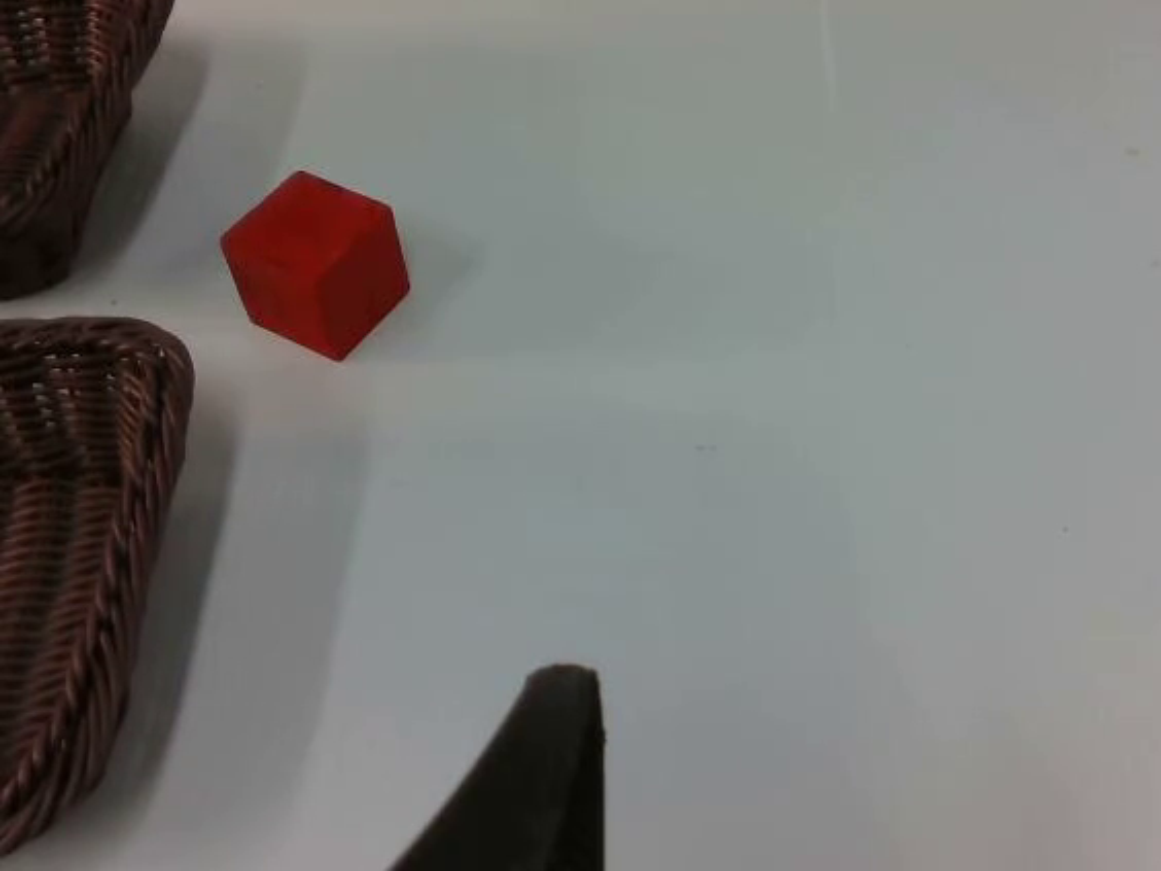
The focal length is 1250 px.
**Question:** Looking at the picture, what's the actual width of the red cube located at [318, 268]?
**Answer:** Roughly 66 millimetres.

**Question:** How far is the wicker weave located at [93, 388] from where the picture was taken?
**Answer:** Roughly 456 millimetres.

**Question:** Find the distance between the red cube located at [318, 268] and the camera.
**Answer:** Roughly 494 millimetres.

